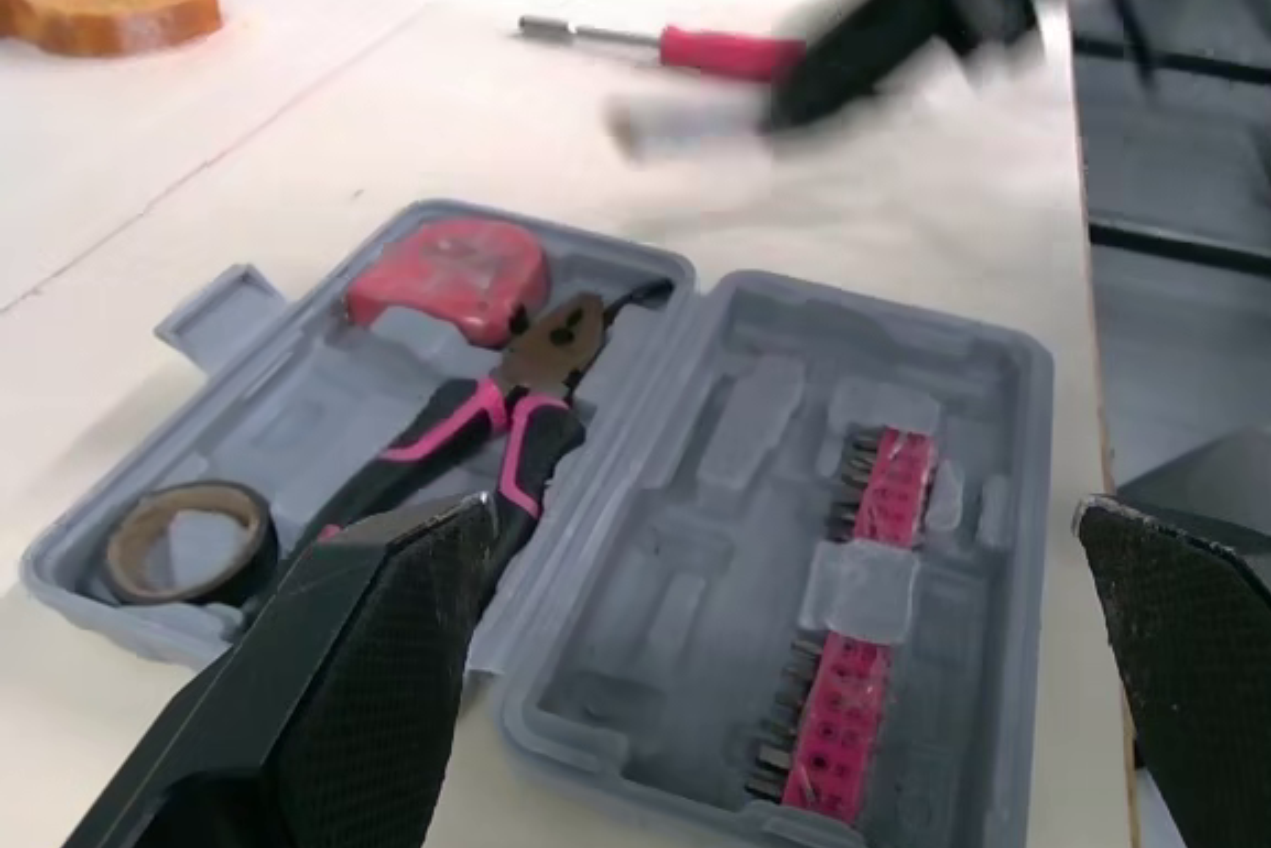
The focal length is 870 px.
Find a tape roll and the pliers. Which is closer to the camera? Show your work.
Tape roll: pixel (144, 525), depth ≈ 22.9 cm
Pliers: pixel (520, 399), depth ≈ 26.7 cm
Comparison: 22.9 < 26.7
Closer to the camera: tape roll
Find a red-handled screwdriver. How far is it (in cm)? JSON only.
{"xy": [712, 56], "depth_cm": 47.6}
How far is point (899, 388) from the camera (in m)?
0.28
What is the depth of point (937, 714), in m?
0.21
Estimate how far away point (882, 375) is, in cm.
29.6
